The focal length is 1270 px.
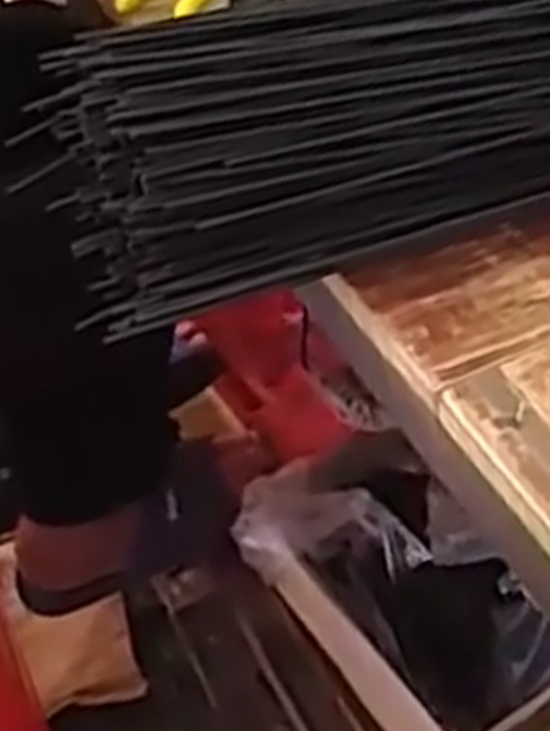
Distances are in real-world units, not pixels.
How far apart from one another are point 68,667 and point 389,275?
792mm

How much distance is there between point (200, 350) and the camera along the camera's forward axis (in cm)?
126.3

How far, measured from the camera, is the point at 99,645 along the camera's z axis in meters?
1.275

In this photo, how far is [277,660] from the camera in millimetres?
1172

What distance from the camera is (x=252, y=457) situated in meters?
1.208

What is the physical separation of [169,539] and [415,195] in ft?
2.107

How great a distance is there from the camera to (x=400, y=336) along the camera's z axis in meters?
0.542

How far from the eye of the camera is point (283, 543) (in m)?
1.100

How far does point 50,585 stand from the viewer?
1147 mm

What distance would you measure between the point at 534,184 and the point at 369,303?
0.092 meters

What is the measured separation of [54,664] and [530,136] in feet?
2.863

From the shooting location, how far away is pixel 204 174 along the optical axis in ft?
1.759

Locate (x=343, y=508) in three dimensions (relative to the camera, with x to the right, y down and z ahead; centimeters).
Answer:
(6.2, 12.4, 112.9)

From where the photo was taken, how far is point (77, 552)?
43.97 inches

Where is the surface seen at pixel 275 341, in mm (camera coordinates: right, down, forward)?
(2, -25, 1274)

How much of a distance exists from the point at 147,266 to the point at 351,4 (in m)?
0.153

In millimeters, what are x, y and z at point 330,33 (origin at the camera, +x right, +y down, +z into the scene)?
(25, -149, 557)
